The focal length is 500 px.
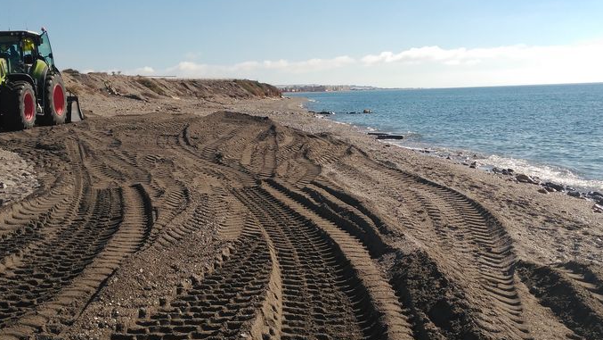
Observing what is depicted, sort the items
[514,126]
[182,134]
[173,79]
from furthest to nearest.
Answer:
[173,79], [514,126], [182,134]

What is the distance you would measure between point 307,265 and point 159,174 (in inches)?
216

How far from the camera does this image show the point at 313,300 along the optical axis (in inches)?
186

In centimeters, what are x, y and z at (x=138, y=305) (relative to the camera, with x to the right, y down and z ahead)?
(-142, 118, 435)

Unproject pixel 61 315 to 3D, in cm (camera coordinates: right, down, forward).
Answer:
(-199, 120, 410)

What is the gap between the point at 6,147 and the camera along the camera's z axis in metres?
12.0

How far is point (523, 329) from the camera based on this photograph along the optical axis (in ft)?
14.0

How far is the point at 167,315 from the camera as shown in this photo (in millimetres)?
4264

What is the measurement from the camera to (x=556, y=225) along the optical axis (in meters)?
8.29

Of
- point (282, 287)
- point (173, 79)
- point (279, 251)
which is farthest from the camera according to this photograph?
point (173, 79)

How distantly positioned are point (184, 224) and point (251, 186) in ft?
9.84

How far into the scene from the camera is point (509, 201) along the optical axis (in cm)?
981

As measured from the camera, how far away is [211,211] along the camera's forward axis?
7568 millimetres

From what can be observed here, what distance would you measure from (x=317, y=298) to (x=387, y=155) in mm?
11078

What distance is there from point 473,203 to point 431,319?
528 cm

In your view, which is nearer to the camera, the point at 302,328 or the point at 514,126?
the point at 302,328

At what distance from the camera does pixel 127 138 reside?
14.9 metres

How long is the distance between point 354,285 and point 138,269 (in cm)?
220

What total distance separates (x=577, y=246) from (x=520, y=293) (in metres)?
2.71

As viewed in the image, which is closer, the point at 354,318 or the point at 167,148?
the point at 354,318

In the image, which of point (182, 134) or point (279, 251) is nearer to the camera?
point (279, 251)

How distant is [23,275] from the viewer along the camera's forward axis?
500 cm

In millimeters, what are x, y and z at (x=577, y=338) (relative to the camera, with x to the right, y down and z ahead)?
(2304, 1404, 4229)
